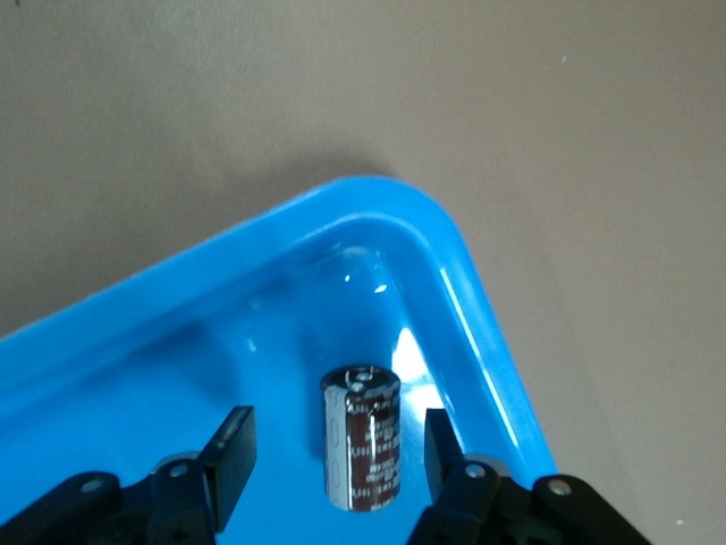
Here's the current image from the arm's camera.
Q1. Find the depth of point column 590, row 392. Answer in centimeters. A rough figure will do.
A1. 20 centimeters

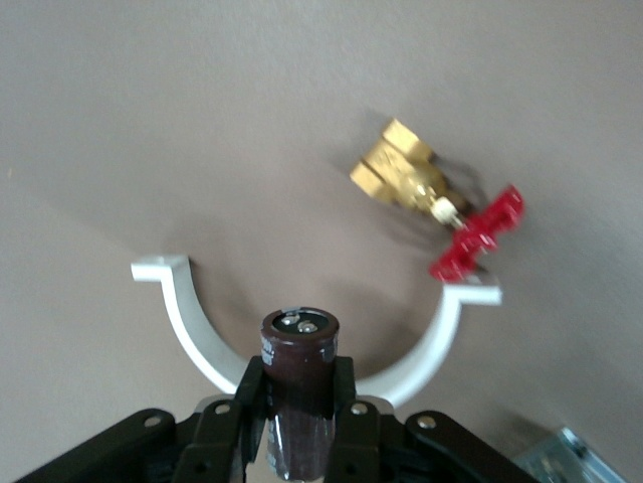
Q2. Find the depth of point column 292, row 25. Answer in centimeters. A rough figure will do.
A2. 19 centimeters

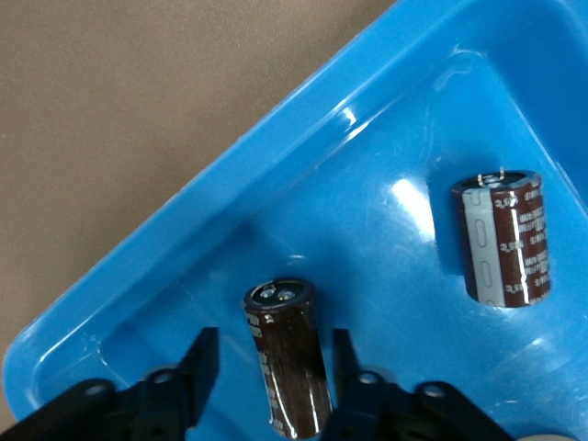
Q3. Find the depth of point column 182, row 366. Answer in centimeters. A rough figure will do.
A3. 13 centimeters

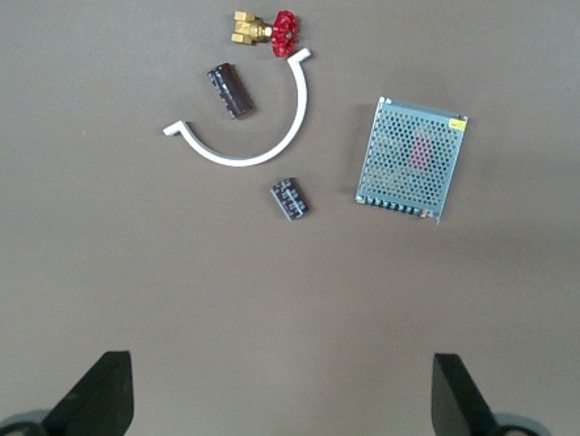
Q4. Find the depth of point column 243, row 219. Answer in centimeters. A rough figure will do.
A4. 65 centimeters

